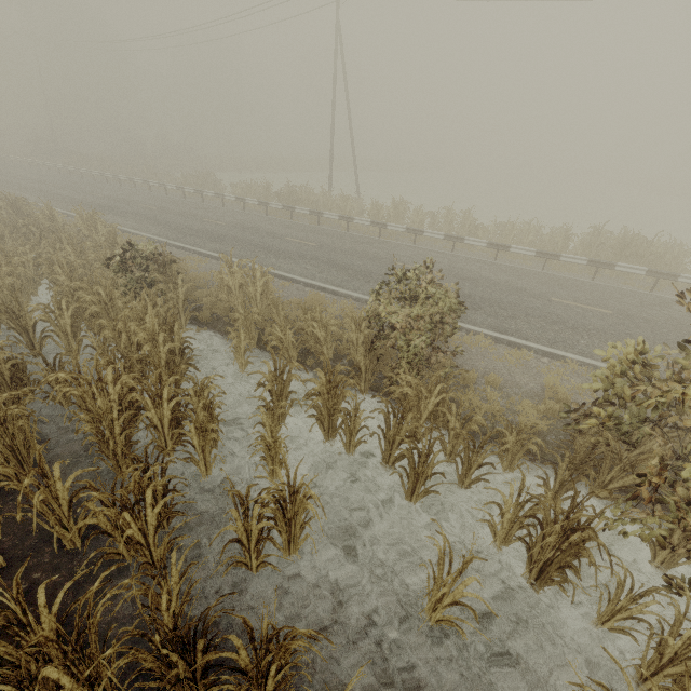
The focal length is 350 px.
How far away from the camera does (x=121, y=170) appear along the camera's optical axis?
34781mm

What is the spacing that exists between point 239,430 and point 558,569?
5467mm

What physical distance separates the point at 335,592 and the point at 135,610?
2408mm

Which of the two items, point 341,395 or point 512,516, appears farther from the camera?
point 341,395

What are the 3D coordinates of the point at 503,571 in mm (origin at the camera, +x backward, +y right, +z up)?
(-4879, 2234, -3194)

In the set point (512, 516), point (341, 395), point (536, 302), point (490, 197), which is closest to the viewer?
point (512, 516)

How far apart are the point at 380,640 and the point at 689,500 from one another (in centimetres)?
409

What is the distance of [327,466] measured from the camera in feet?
20.4

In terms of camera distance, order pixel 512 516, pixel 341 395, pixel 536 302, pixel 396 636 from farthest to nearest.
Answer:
pixel 536 302, pixel 341 395, pixel 512 516, pixel 396 636

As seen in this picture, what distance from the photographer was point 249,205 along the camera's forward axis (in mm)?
24375

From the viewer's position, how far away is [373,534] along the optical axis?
5.20 metres

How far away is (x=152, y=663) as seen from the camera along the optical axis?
308 centimetres

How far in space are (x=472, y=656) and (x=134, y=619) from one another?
398 cm

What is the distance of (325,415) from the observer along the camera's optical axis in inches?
240

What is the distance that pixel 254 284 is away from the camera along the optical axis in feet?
30.0

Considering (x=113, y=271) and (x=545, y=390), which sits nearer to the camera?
(x=545, y=390)

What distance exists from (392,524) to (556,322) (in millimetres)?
8330

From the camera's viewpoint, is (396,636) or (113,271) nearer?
(396,636)

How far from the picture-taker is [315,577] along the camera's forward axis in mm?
4625
